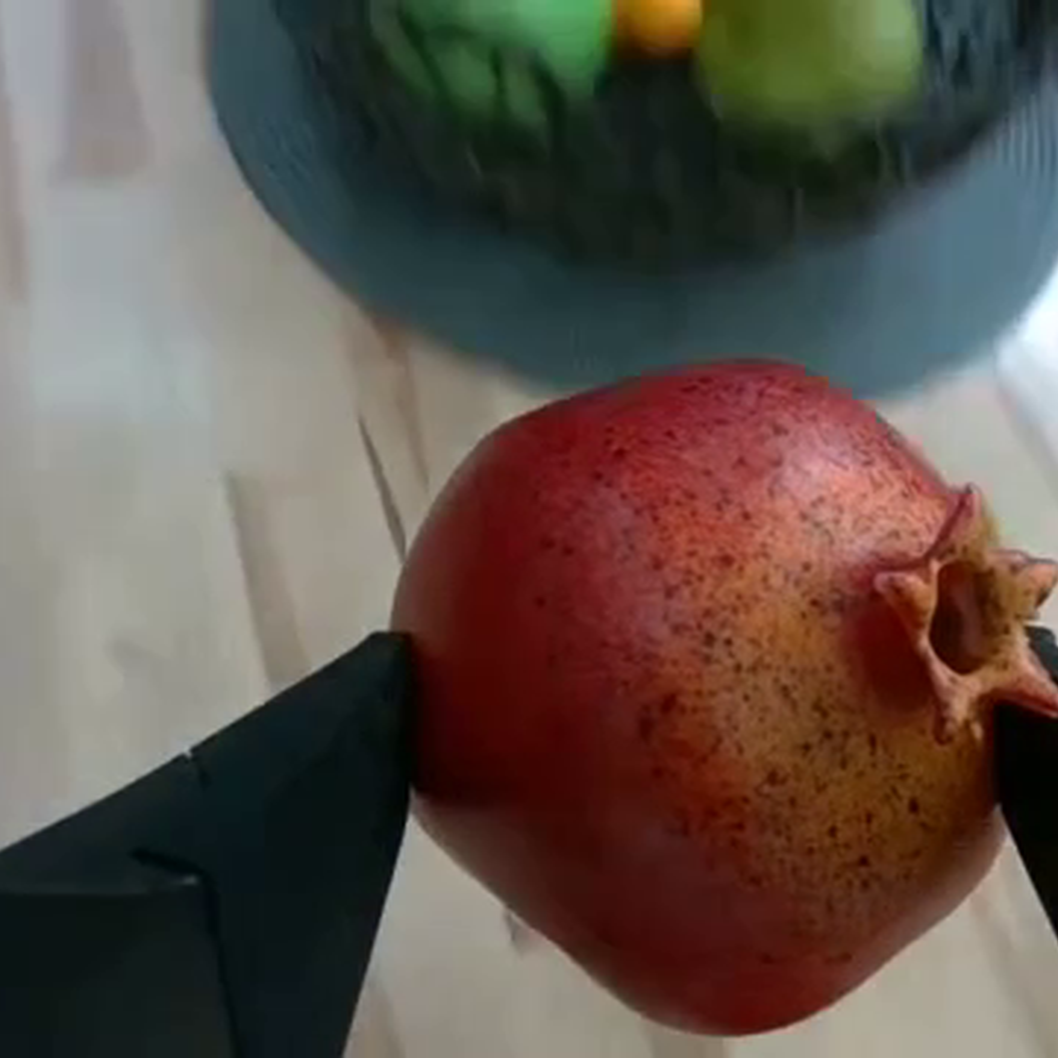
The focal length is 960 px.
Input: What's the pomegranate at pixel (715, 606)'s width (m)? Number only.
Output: 0.069
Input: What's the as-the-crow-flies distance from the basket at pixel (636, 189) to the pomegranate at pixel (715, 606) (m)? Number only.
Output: 0.232
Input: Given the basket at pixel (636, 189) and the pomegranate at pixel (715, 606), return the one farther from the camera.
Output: basket
